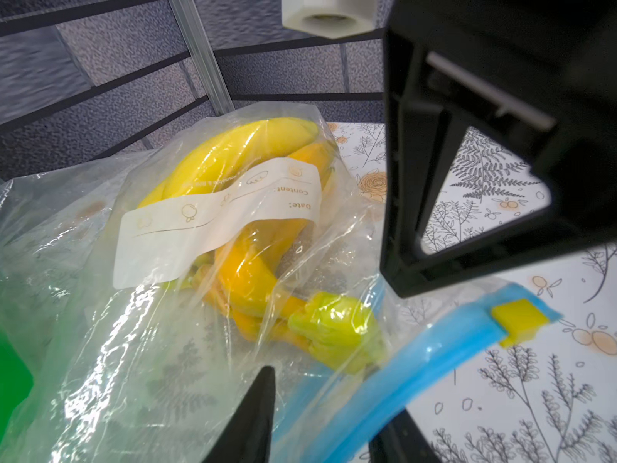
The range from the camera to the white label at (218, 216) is 16.0 cm.
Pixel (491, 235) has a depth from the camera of 6.6 cm.
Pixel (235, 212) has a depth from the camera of 15.6 cm.
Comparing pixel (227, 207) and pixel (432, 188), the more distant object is pixel (227, 207).
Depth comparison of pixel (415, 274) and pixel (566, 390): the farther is pixel (566, 390).
